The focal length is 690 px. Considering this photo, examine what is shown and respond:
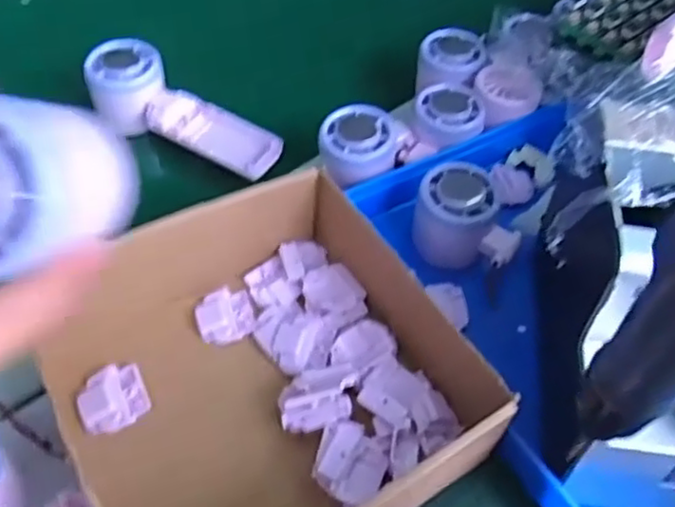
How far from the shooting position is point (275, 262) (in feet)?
1.563

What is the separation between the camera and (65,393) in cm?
40.8

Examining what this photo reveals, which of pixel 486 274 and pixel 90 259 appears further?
pixel 486 274

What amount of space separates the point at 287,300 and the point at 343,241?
0.054 m

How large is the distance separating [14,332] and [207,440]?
210 millimetres

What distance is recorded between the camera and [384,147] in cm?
49.5

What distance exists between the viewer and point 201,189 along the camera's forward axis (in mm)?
591

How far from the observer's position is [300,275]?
1.509 feet

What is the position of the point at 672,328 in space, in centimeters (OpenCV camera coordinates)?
(10.8, 2.4, 21.5)

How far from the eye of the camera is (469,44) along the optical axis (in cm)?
57.6

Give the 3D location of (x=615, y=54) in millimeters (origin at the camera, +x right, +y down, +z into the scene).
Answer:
(197, -141, 468)

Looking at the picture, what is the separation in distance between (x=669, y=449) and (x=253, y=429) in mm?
224

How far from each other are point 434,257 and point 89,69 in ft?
0.991

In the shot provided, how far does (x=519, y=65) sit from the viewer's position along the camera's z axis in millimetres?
530

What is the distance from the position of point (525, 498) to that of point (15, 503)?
0.275m

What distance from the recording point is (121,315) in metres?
0.432

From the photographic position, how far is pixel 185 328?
1.466ft

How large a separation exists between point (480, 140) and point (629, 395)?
0.335 metres

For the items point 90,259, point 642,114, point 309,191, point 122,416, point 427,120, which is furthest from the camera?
point 427,120

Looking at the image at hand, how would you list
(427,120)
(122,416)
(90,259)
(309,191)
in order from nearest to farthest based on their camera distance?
(90,259)
(122,416)
(309,191)
(427,120)

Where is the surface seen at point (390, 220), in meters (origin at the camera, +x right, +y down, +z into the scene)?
(0.039, -0.024, 0.498)

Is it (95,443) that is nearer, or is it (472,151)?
(95,443)
